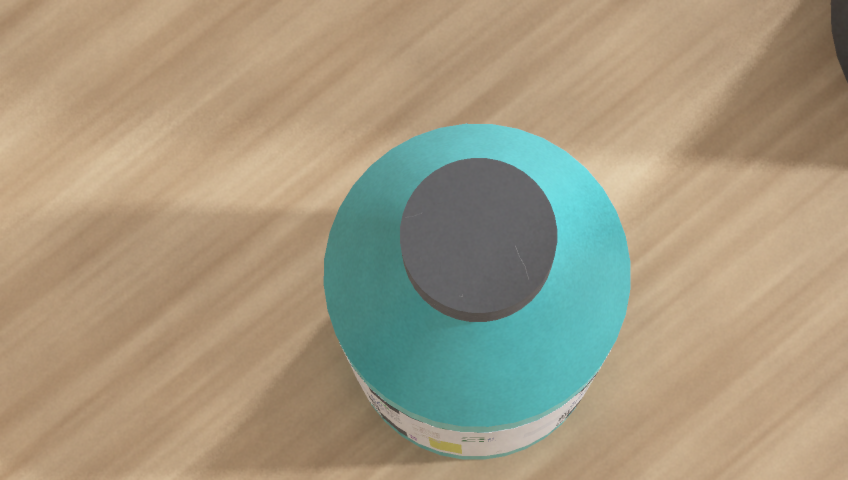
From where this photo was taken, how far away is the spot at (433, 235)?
37.5 centimetres

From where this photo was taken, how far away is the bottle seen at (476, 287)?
37.3 centimetres

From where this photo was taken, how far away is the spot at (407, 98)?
53.4 centimetres

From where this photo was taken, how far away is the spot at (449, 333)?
39.3 centimetres

